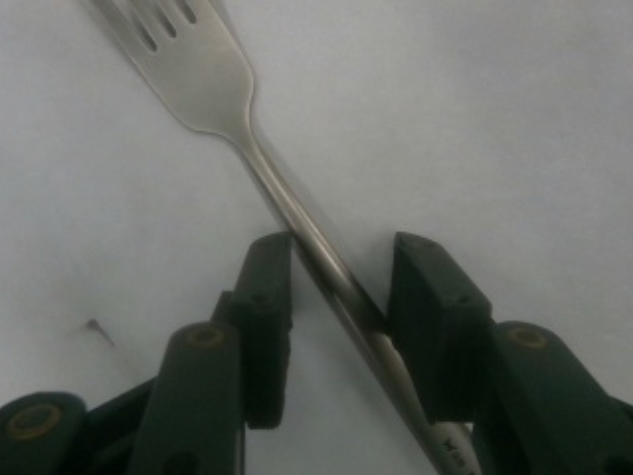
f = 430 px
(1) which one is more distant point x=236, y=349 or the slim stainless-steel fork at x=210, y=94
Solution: The slim stainless-steel fork at x=210, y=94
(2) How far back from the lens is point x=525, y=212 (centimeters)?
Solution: Roughly 11.0 cm
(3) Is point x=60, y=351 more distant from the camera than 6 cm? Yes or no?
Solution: Yes
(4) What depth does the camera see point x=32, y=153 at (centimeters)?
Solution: Roughly 10.9 cm
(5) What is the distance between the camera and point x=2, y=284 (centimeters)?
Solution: Roughly 11.2 cm
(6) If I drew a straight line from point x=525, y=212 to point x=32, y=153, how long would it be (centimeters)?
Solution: Roughly 12.8 cm
